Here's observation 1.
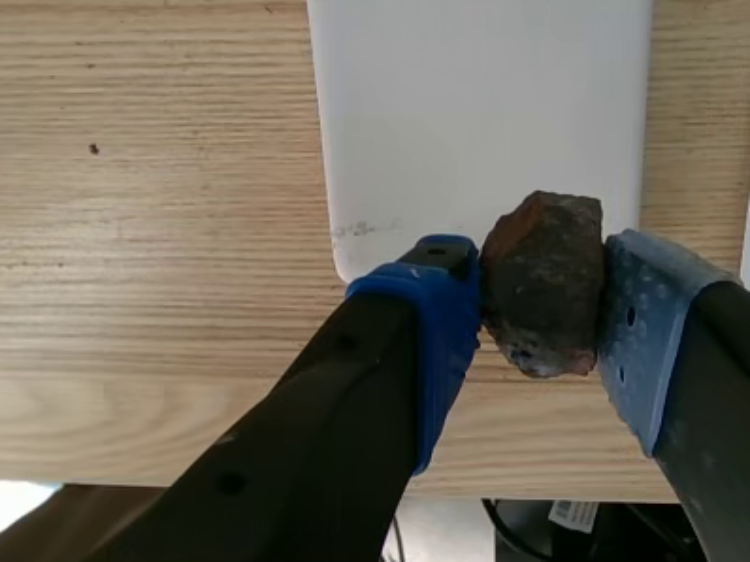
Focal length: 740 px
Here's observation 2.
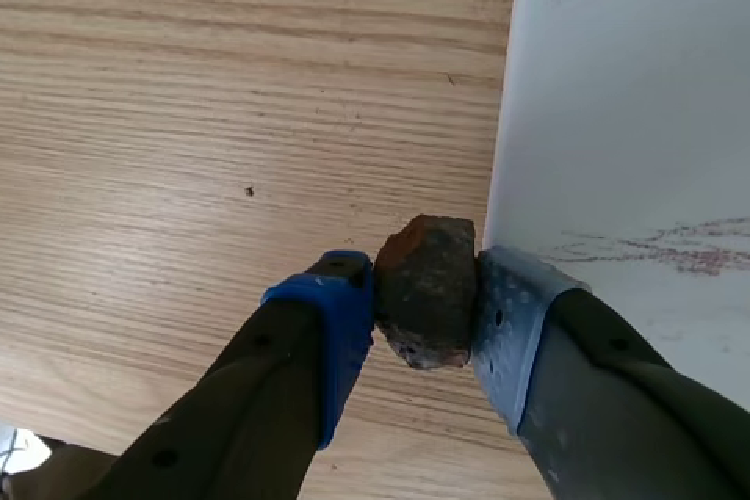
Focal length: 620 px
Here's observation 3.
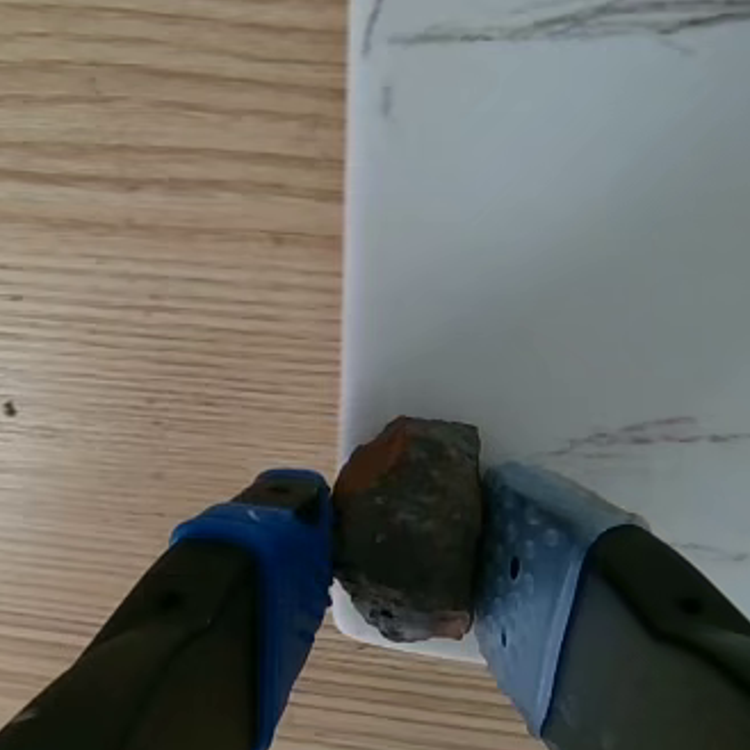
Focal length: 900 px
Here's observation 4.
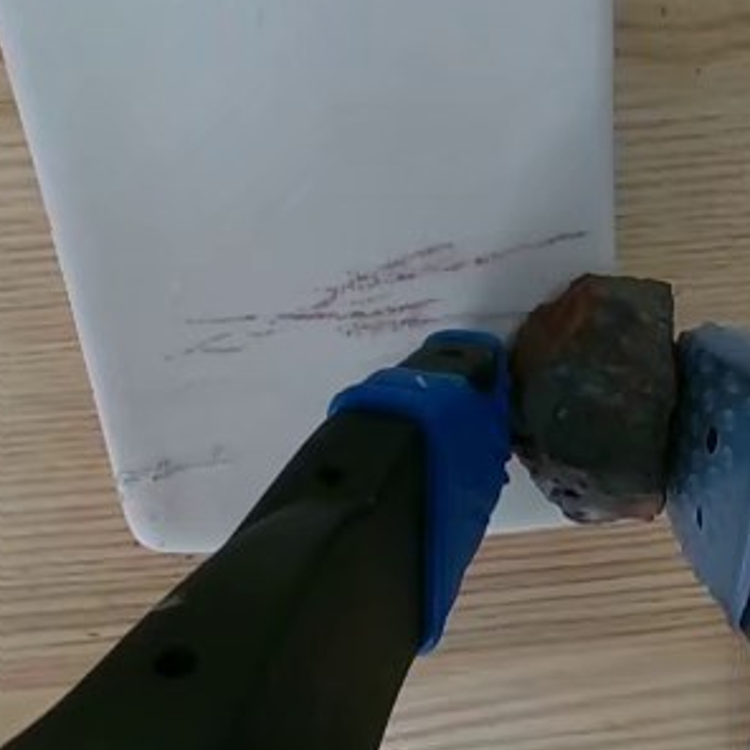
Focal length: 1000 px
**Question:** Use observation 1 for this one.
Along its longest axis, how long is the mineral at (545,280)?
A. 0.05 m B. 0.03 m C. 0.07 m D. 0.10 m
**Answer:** B. 0.03 m

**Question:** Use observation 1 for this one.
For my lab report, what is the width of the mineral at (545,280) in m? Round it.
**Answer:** 0.02 m

